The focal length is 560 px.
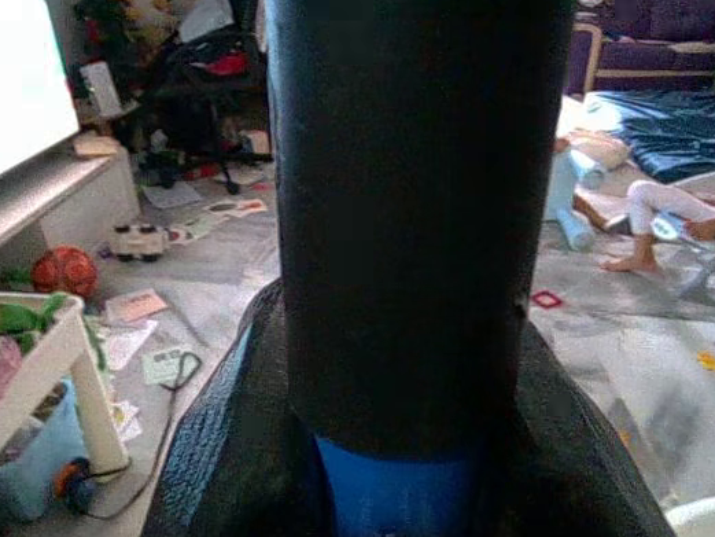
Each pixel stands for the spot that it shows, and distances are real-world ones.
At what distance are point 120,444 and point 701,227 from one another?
152.8cm

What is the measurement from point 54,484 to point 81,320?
0.348m

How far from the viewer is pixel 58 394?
1105mm

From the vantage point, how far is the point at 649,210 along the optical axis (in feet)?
5.568

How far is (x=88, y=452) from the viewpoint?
1.081m

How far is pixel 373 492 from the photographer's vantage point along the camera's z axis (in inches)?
2.44

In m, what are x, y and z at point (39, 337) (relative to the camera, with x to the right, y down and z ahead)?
(-0.528, 0.114, 0.900)

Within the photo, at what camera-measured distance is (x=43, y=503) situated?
103.5 centimetres

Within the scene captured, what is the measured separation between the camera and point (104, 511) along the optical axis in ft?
3.474

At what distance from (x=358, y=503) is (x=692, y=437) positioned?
139.1 centimetres

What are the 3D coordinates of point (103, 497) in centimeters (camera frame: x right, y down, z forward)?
(-50.1, 45.2, 108.4)

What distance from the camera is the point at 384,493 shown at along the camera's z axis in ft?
0.203

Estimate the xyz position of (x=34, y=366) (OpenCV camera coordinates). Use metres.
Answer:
(-0.501, 0.151, 0.844)

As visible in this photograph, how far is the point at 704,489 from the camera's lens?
43.53 inches

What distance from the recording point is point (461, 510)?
0.065 metres
